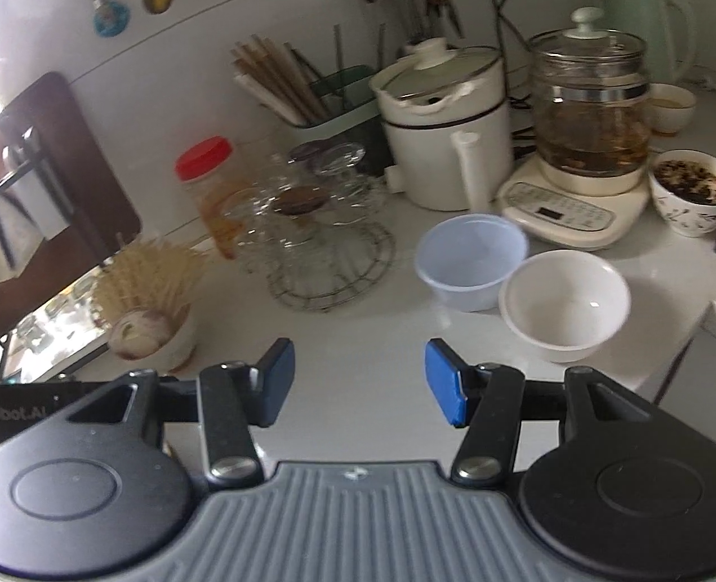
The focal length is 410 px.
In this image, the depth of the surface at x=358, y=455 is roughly 34.7 centimetres.
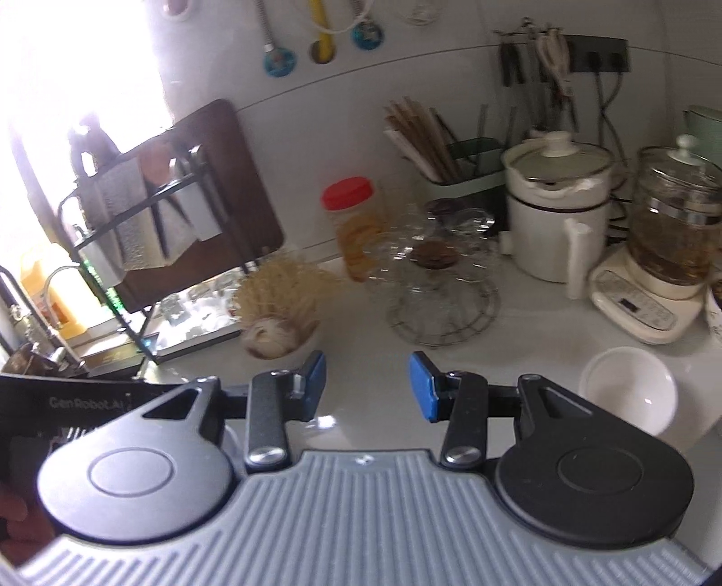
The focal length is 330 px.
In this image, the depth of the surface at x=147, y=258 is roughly 47.3 centimetres.
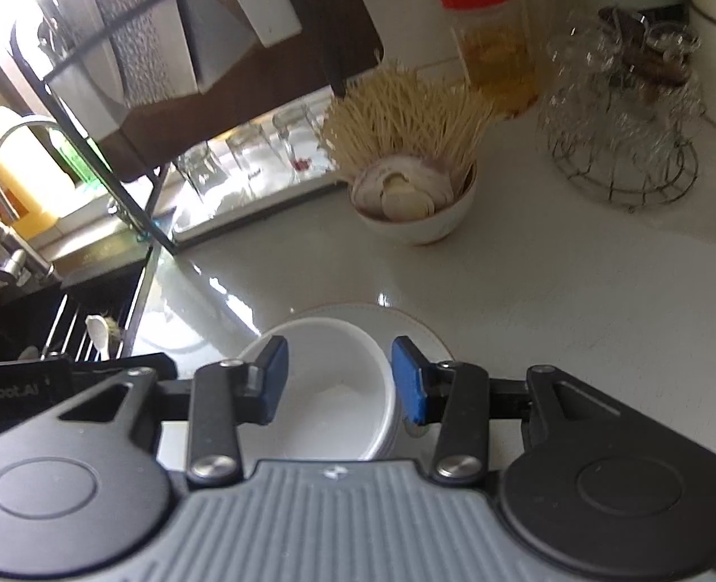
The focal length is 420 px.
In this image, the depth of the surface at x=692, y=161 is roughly 32.2 centimetres.
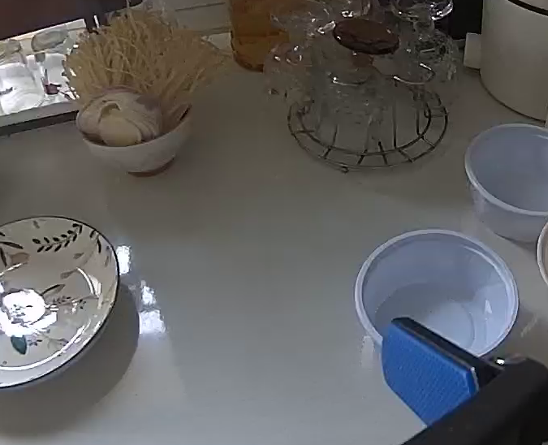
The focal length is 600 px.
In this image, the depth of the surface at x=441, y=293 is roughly 46.4 centimetres.
